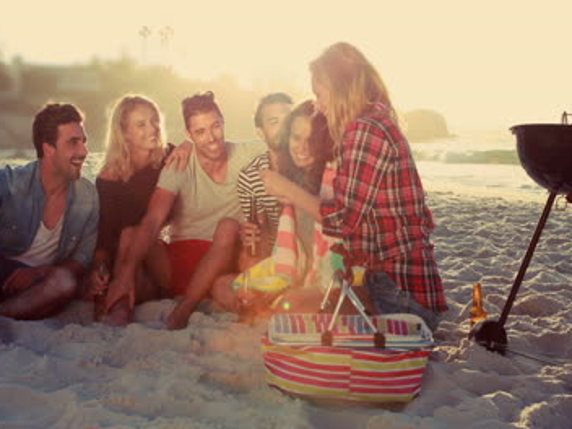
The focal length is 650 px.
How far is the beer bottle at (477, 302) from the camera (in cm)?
385.7
